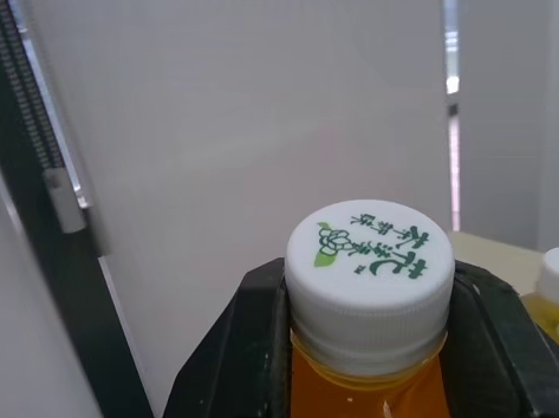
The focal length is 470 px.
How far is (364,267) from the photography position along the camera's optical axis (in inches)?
3.07

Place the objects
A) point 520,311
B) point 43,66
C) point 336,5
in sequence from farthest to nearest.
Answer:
point 336,5, point 43,66, point 520,311

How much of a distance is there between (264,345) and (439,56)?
33.49 inches

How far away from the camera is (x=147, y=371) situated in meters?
0.66

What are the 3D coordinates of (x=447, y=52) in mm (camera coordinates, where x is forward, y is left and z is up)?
(819, -302, 282)

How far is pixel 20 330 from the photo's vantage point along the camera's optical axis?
57.8 cm

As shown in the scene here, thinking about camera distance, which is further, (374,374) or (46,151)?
(46,151)

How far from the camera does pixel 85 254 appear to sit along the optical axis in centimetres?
59.4

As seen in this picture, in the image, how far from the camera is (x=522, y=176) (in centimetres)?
86.9

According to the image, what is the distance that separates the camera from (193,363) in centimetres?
6.6

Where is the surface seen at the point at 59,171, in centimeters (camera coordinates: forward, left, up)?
(54.6, 24.7, 4.1)

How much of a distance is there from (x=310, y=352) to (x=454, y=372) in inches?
1.01

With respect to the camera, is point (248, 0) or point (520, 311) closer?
point (520, 311)

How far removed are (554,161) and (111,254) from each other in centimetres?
76.9

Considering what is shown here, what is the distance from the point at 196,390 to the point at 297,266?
2.7cm

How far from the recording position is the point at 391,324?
7.2 cm

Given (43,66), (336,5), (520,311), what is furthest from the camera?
(336,5)

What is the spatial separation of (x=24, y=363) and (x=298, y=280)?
2.056 ft

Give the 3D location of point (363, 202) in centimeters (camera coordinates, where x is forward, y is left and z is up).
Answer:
(9.5, -1.7, 0.1)

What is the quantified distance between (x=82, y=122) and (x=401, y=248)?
52.9 centimetres

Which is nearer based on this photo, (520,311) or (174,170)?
(520,311)

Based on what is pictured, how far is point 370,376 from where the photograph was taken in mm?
79

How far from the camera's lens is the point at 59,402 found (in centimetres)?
62.1
